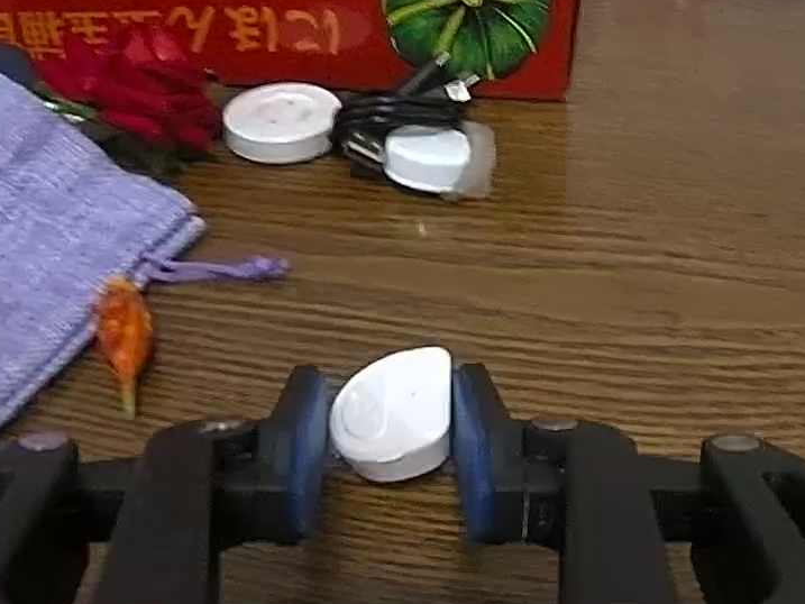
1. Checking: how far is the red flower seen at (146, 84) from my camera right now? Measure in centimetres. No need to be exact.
26 centimetres
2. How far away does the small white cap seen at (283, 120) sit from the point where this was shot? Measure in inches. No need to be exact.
11 inches
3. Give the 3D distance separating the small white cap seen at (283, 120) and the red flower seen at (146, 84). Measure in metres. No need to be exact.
0.05 metres
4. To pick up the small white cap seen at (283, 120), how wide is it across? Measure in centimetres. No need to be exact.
4 centimetres
